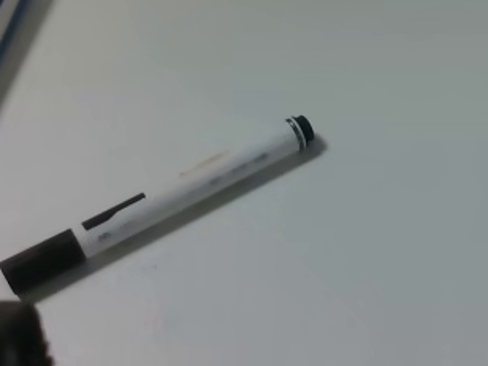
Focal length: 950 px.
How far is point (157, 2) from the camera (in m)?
0.509
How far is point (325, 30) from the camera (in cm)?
49.5
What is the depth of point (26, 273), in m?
0.393
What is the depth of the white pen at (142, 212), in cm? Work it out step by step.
Real span ≈ 14.2 cm
Edges: (8, 280), (311, 128)
Span in pixels = √((311 − 8)² + (280 − 128)²) = 339 px
Distance = focal length × real span / span in pixels = 950 × 14.2 / 339 = 39.8 cm
